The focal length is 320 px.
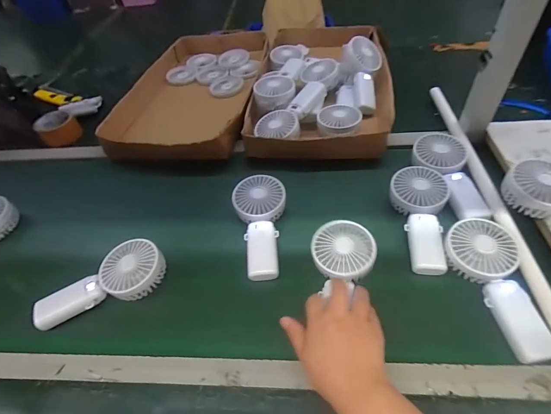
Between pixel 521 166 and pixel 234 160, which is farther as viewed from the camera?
pixel 234 160

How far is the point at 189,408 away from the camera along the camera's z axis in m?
0.36

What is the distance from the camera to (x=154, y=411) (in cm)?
36.0

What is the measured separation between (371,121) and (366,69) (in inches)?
4.72

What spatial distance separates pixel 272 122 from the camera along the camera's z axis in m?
0.63

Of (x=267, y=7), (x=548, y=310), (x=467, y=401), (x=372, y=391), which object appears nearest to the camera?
(x=372, y=391)

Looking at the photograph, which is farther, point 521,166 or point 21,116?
point 21,116

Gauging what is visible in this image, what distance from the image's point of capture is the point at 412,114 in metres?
0.76

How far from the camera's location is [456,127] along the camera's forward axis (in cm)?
60.8

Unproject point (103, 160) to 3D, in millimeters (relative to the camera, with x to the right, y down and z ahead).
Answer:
(-406, -111, 755)

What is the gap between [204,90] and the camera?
2.871 feet

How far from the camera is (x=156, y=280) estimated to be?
1.534 feet

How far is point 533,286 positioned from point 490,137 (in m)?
0.29

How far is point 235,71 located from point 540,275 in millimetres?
794

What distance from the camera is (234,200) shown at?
0.53m

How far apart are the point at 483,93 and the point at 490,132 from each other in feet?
0.26

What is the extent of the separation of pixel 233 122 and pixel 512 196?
0.49 meters

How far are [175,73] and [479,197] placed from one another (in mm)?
788

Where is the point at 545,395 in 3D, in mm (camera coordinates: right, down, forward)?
(291, 202, 339)

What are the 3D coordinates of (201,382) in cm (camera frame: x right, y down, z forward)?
(-8.9, 21.0, 38.2)

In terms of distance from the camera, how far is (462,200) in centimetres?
50.1

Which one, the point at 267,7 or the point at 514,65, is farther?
the point at 267,7

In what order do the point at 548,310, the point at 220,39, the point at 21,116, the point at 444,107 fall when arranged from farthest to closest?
1. the point at 220,39
2. the point at 21,116
3. the point at 444,107
4. the point at 548,310
